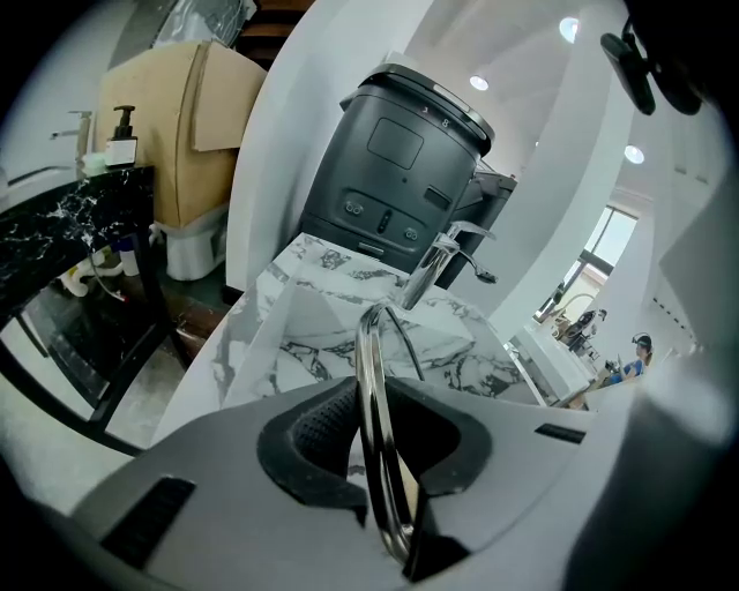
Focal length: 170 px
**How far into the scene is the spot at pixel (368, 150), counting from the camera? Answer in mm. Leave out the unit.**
471

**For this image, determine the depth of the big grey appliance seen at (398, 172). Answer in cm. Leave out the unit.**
51.0

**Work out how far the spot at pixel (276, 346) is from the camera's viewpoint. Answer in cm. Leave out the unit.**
26.3

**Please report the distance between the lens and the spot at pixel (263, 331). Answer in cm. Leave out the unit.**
13.4

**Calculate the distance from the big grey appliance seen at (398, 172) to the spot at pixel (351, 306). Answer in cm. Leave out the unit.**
50.6

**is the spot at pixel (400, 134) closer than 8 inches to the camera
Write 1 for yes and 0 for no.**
0

